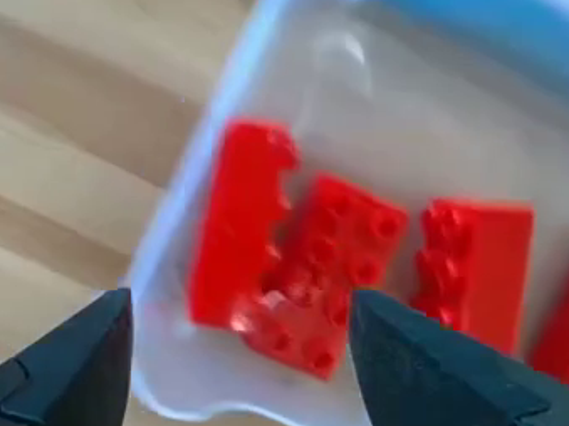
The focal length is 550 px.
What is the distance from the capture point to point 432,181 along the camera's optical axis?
0.221 metres

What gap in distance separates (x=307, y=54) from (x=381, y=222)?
2.68 inches

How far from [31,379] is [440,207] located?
152 millimetres

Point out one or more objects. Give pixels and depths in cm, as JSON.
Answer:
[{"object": "red blocks", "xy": [437, 274], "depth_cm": 18.8}]

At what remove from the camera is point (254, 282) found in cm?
17.2

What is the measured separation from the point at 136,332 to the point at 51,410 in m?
0.143

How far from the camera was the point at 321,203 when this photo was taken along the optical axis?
0.592ft

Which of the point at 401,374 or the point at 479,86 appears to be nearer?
the point at 401,374

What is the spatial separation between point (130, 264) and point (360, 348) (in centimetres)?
11.5

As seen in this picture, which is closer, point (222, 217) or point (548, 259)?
point (222, 217)

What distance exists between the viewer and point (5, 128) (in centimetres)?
18.0

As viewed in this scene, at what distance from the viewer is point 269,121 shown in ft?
0.665

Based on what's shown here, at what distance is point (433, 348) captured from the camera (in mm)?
83

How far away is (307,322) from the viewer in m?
0.178

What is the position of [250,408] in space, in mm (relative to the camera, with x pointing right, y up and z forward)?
(-13, -75, 209)

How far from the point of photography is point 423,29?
213 mm

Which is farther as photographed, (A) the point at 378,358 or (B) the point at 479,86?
(B) the point at 479,86

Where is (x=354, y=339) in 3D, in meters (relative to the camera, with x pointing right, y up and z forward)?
(0.013, -0.024, 0.107)
